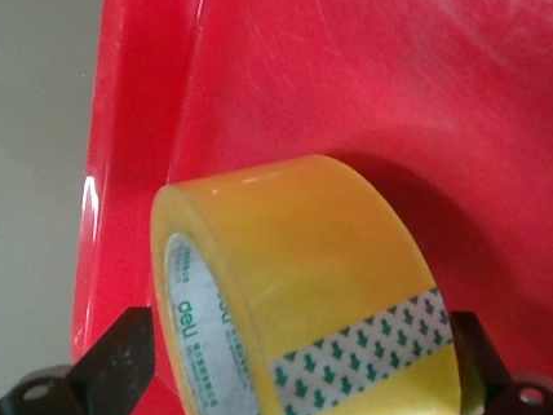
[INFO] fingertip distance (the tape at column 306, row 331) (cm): 5.1
